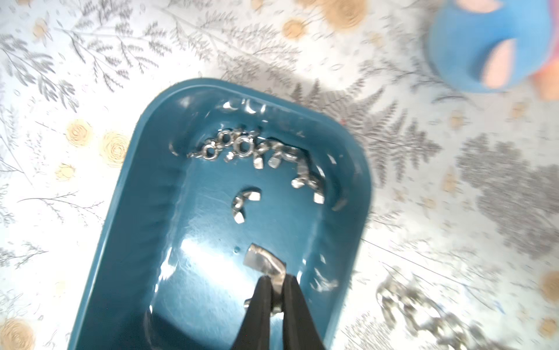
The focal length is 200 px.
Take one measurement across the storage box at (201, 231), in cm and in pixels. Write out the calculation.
Real span: about 16.6 cm
Endpoints: (110, 205), (350, 274)
Apparent span = sqrt((350 - 110)^2 + (274 - 205)^2) = 250 px
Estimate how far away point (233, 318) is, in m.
0.191
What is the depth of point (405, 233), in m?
0.193
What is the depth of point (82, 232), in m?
0.194
